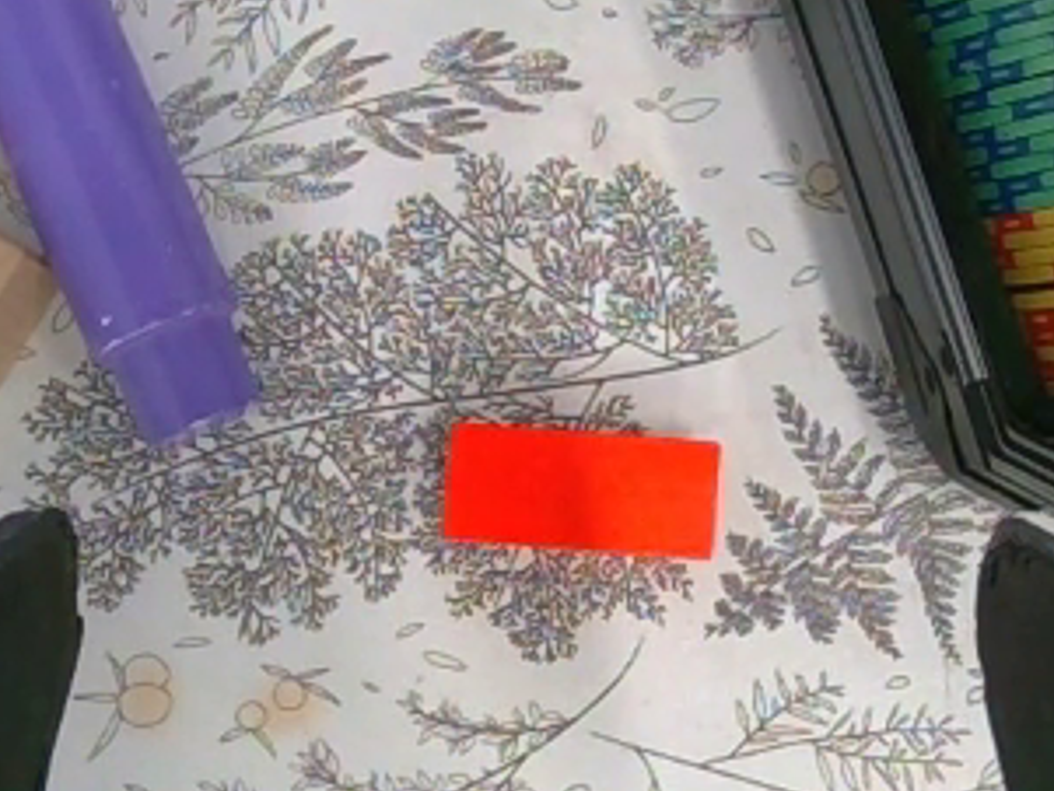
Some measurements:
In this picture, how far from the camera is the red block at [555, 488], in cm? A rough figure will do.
30 centimetres
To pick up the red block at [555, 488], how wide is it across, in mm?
23 millimetres
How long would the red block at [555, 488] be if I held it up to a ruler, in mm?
54 millimetres
